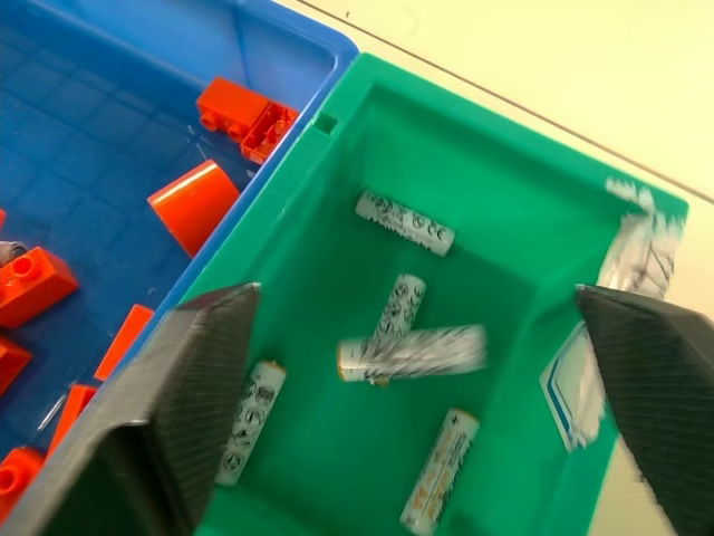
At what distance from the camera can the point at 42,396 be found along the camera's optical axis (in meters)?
0.181

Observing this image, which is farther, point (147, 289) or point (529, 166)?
point (147, 289)

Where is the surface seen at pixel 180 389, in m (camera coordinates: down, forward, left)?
(0.017, 0.062, 0.024)

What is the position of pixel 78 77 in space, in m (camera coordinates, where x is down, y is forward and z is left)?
(-0.104, 0.237, 0.149)

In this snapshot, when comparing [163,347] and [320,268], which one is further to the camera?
[320,268]

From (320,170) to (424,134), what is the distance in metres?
0.044

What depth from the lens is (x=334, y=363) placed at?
19.2 centimetres

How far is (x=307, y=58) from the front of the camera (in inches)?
7.55

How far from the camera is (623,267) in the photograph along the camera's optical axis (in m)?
0.133

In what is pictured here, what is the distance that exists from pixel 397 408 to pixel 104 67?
0.777ft

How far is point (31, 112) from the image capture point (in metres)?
0.229

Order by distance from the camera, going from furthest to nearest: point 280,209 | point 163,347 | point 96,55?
point 96,55 → point 280,209 → point 163,347

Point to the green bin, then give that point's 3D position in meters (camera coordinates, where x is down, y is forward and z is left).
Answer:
(524, 235), at (-0.014, 0.185, -0.073)

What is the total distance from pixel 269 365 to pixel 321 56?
13.2 cm

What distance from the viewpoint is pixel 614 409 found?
0.279 feet

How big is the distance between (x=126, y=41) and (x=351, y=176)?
16.1 centimetres

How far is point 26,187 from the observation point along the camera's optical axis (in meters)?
0.214

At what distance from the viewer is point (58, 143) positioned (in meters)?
0.224
